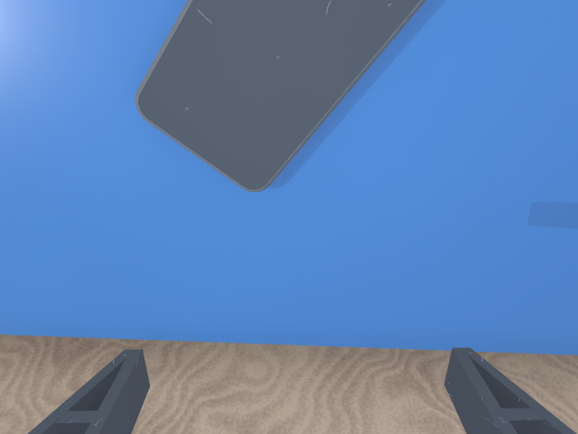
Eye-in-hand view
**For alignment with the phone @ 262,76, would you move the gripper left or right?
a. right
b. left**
b. left

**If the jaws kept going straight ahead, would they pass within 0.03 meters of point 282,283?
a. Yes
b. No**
b. No

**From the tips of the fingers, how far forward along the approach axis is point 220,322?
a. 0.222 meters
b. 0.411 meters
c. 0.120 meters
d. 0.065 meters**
c. 0.120 meters

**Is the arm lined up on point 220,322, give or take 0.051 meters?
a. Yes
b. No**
b. No

